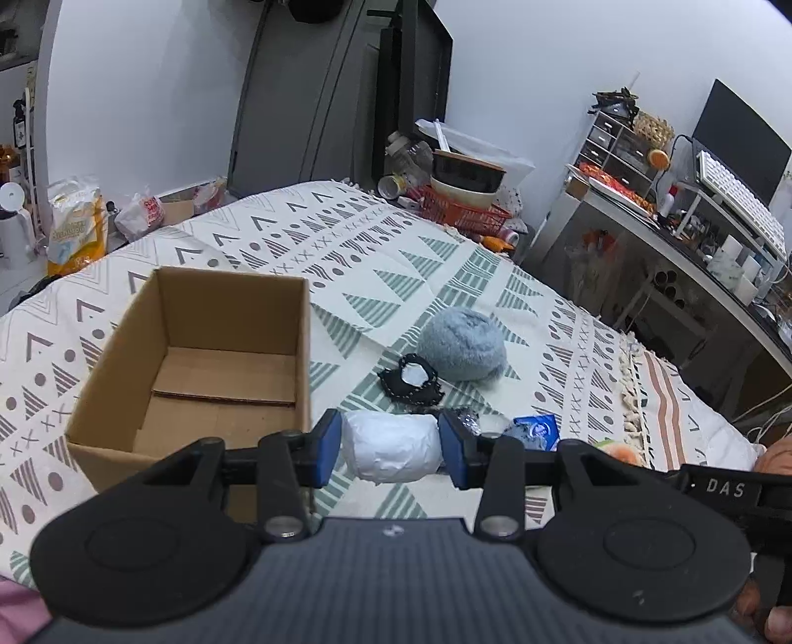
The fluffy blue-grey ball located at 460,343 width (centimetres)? approx. 9.3 cm
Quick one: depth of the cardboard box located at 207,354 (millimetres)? approx. 345 mm
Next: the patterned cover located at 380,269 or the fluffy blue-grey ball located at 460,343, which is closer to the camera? the fluffy blue-grey ball
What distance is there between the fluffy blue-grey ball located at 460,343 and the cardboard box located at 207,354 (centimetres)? approx. 25.8 cm
